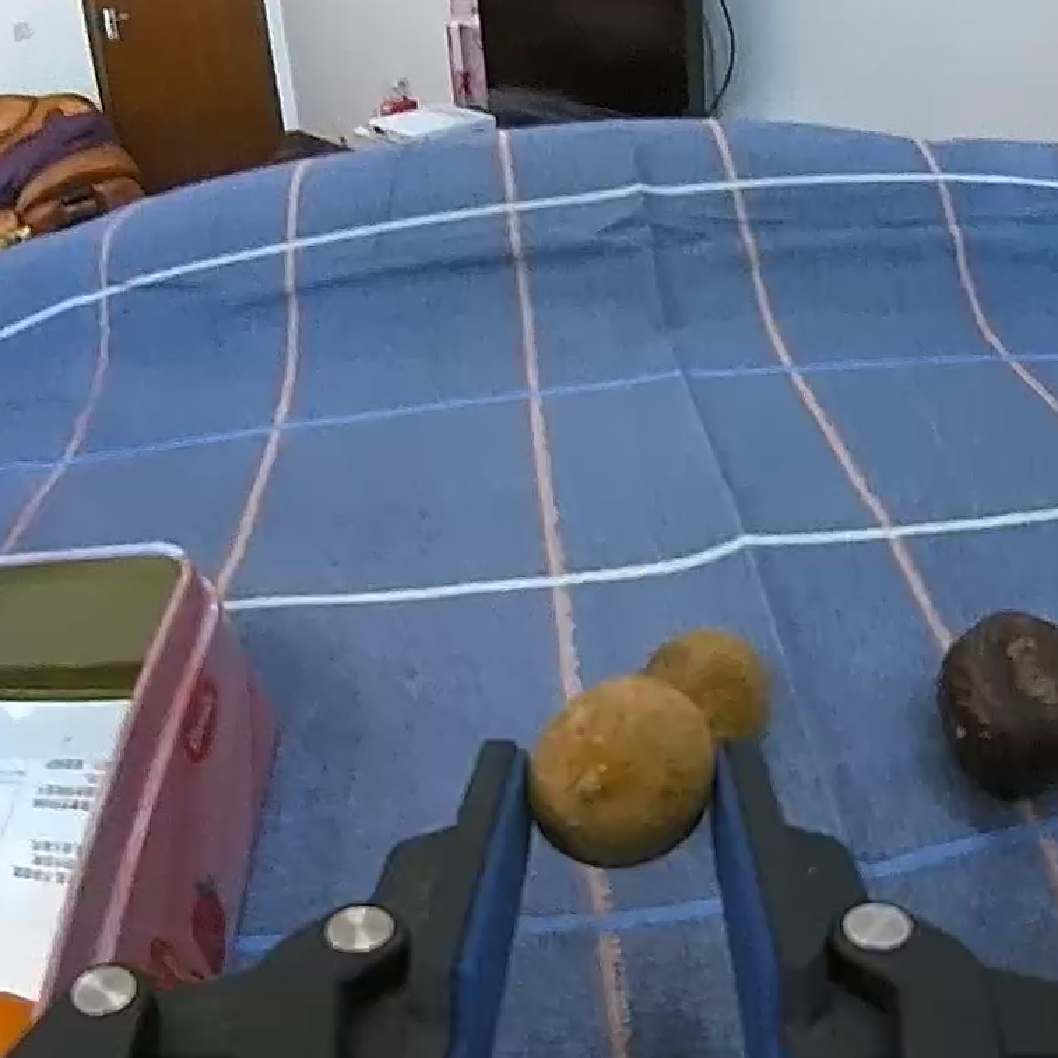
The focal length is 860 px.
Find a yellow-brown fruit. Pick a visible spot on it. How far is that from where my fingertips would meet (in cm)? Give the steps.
Where the fingertips would meet: pixel (617, 773), depth ~ 13.1 cm
Yellow-brown fruit: pixel (624, 765), depth ~ 10.8 cm
Ahead = object depth - fingertip depth = 10.8 - 13.1 = -2.3 cm
Right of the fingertips ~ 0.1 cm
Down from the fingertips ~ -0.7 cm
Distance = sqrt(ahead**2 + right**2 + down**2) = sqrt((-2.3)**2 + 0.1**2 + (-0.7)**2) = 2.4 cm
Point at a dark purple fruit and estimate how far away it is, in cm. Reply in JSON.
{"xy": [1019, 682], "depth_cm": 15.4}
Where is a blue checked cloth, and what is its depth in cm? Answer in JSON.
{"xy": [484, 418], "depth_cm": 26.9}
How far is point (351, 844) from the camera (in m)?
0.156
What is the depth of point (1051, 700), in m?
0.151
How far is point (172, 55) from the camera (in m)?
3.116
